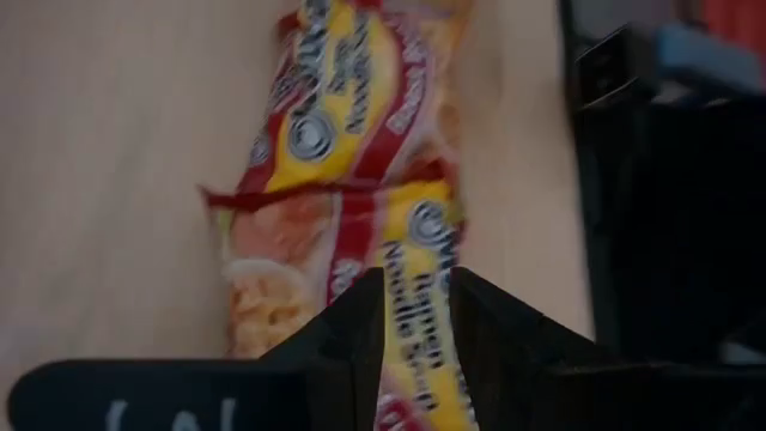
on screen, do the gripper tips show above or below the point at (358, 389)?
Above.

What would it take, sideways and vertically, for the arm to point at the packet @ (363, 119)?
0.021 metres to the left and 0.038 metres up.

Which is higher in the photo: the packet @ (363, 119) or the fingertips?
The packet @ (363, 119).

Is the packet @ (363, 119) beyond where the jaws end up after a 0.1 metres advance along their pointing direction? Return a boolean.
False

